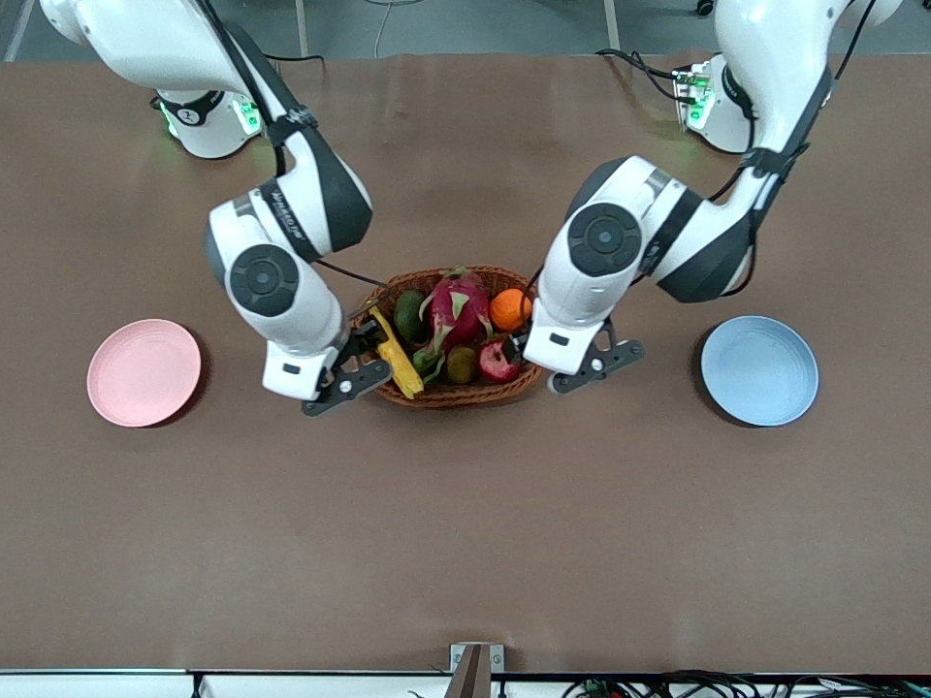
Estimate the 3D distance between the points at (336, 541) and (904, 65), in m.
1.500
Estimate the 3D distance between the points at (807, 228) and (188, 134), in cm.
120.2
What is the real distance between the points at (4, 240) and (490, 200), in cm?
94.2
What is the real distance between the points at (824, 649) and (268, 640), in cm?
84.1
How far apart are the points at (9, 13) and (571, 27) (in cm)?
219.5
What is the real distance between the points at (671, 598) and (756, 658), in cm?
14.4
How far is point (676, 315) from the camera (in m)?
1.156
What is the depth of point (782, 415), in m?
1.068
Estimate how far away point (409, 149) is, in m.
1.282
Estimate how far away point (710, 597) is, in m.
0.988
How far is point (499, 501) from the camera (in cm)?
104.6
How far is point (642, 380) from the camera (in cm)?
111.2
